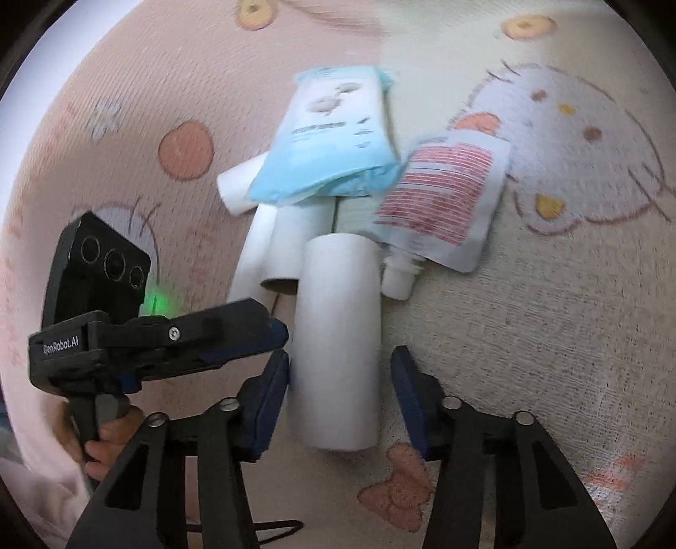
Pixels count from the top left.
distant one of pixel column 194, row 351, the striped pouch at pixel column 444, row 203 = striped pouch at pixel column 444, row 203
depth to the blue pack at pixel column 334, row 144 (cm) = 15.9
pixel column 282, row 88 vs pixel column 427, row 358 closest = pixel column 427, row 358
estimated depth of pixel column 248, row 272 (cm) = 22.7
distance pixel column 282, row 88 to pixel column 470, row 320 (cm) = 31.1
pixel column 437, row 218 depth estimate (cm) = 12.2
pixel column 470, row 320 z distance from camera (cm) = 10.7
